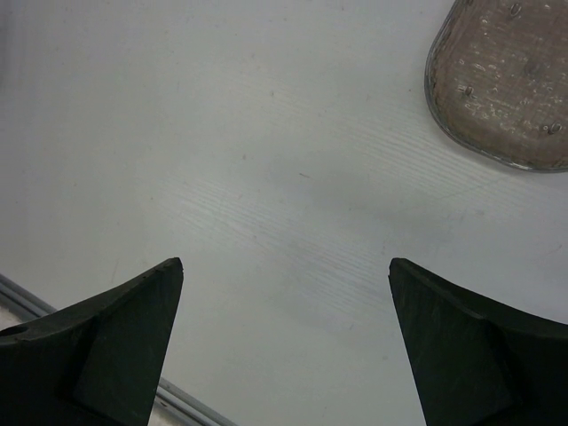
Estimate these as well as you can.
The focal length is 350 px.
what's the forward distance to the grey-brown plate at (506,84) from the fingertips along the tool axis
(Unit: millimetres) 157 mm.
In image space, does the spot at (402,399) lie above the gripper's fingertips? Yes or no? No.
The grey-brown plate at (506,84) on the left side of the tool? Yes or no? No.
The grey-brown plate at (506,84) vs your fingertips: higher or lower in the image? Higher.
